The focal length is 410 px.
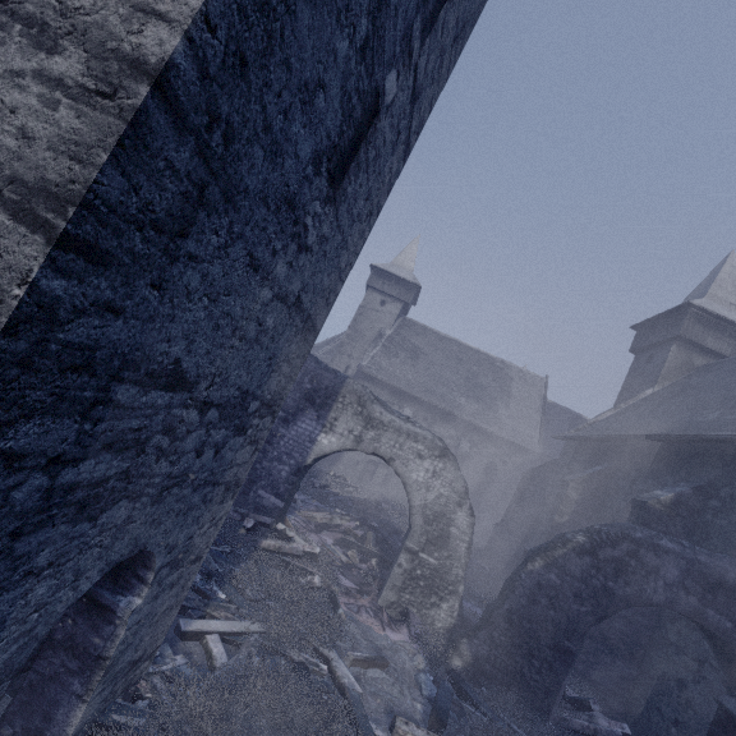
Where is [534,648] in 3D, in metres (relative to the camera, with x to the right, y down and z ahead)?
(3.04, 5.14, 7.44)

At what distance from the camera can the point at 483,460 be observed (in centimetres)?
2736

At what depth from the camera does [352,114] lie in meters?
2.91

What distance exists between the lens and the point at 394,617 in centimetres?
873

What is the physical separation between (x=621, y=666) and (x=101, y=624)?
1177cm

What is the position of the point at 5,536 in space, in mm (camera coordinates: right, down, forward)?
(-1432, 665, 1590)

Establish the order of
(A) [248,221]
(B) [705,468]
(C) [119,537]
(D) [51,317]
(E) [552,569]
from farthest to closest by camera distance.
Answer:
(B) [705,468] > (E) [552,569] > (C) [119,537] > (A) [248,221] > (D) [51,317]

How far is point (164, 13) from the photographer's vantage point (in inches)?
54.7

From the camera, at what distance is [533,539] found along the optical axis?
18.0m

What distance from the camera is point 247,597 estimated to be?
6273 millimetres

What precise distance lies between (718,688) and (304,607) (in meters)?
8.19

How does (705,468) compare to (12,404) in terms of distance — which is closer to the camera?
(12,404)

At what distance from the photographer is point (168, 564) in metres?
3.39

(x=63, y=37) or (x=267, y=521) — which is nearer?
(x=63, y=37)

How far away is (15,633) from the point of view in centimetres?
191

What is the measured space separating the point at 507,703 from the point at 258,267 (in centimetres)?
806

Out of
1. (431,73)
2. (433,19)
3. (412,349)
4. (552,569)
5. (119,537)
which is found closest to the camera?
(119,537)

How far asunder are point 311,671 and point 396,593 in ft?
12.1

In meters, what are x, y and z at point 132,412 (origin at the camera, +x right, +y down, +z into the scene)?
(-1.17, 0.22, 2.01)

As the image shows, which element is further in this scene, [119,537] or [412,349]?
[412,349]

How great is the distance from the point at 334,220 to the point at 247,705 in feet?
16.4

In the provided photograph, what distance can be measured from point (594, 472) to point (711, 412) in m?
3.97

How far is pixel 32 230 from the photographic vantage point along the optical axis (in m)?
1.27
